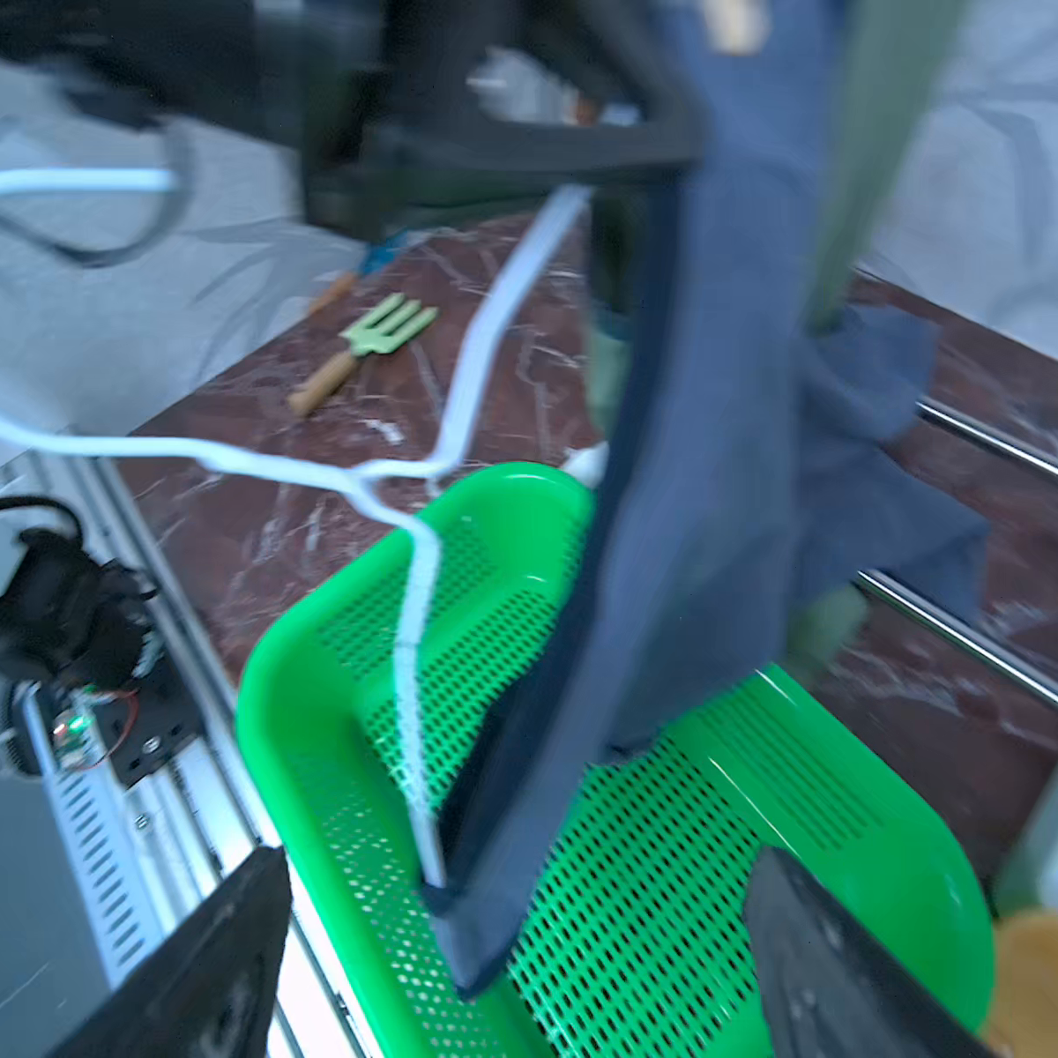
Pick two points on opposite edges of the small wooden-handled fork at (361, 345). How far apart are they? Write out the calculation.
Physical size ≈ 18.6 cm
Opposite edges: (287, 402), (419, 302)
Size in the image = √((419 - 287)² + (402 - 302)²) = 166 px
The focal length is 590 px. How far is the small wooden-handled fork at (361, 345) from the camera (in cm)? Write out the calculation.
Depth = focal length · physical size / size in the image = 590 · 18.6 / 166 = 66.1 cm
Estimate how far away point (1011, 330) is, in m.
0.554
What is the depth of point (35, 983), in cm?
39.4
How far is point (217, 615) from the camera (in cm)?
51.9
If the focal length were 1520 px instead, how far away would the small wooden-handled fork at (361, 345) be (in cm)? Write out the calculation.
Depth = focal length · physical size / size in the image = 1520 · 18.6 / 166 = 170.3 cm
